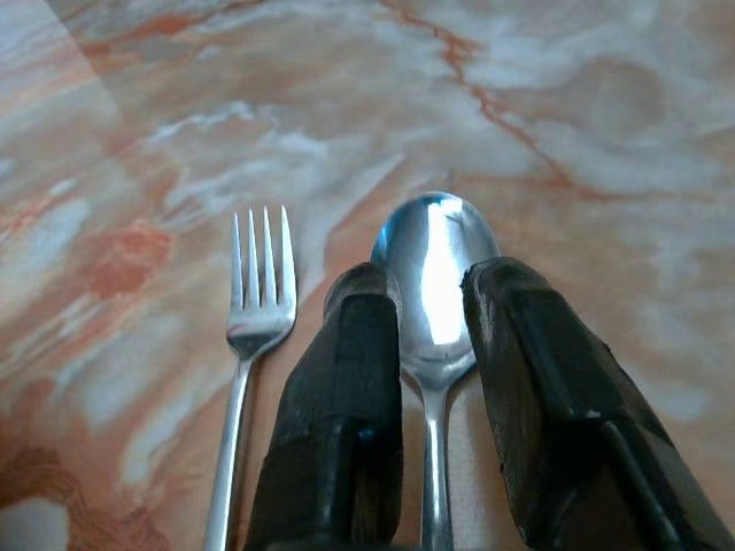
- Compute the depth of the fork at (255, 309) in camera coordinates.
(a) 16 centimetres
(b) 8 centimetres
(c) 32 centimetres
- a
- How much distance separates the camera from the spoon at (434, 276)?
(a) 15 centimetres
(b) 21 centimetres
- a
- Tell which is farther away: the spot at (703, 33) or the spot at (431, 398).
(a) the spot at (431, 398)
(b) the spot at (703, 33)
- b
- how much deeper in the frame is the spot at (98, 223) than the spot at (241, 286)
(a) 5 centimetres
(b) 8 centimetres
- a
